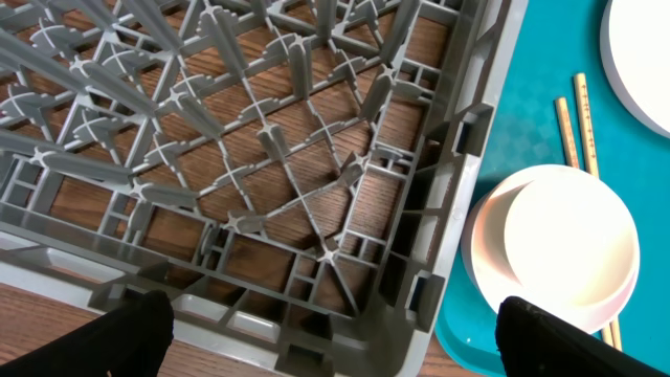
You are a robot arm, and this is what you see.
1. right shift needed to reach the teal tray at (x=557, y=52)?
yes
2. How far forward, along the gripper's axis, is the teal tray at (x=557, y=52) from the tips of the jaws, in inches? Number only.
9.6
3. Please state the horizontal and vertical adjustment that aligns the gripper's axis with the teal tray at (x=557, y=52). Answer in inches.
right 7.6 and up 2.0
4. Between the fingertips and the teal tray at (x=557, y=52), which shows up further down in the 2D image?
the fingertips
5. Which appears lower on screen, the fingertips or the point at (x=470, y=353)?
the point at (x=470, y=353)
